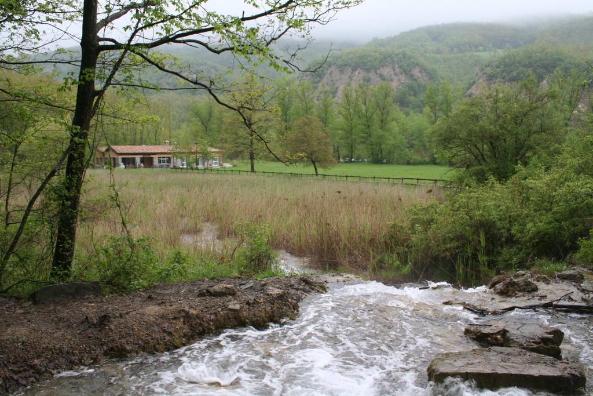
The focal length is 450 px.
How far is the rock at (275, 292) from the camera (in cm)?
702.0
